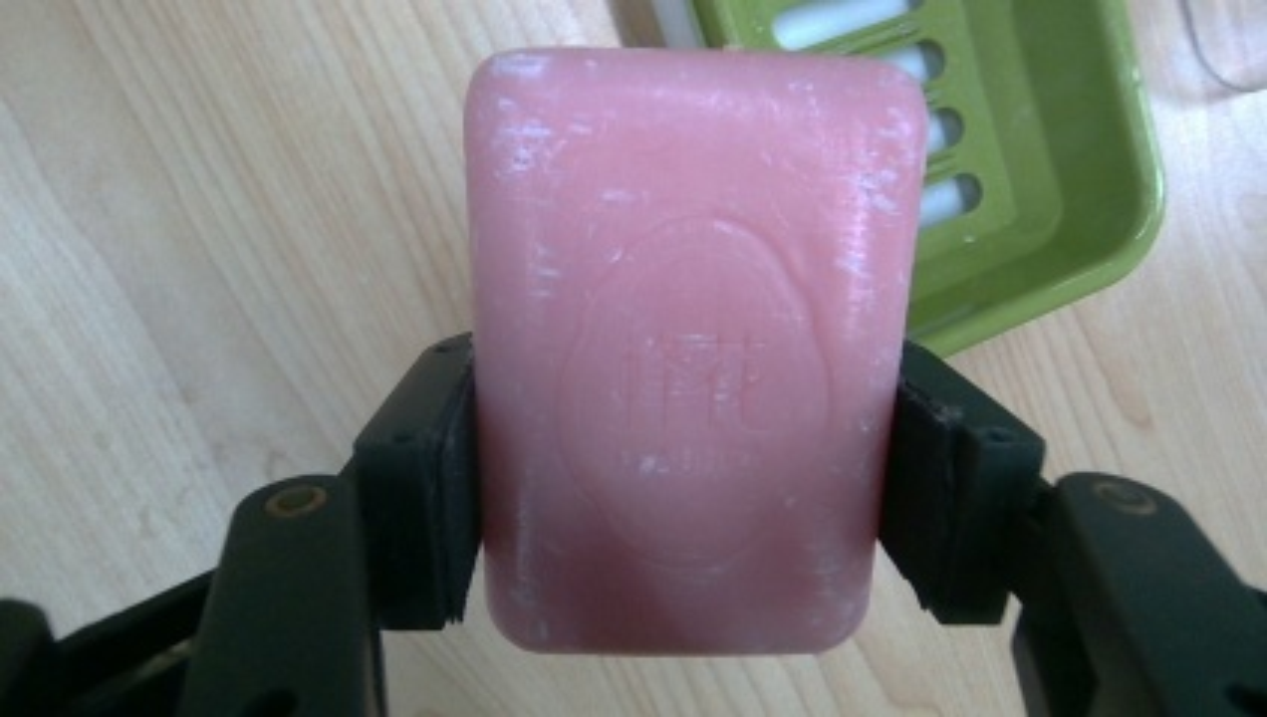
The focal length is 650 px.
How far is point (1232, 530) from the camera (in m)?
0.197
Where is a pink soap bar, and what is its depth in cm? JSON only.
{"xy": [691, 180], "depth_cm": 6.3}
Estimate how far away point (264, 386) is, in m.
0.149
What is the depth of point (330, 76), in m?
0.146
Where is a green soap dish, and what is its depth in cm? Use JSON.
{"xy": [1032, 88], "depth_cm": 15.8}
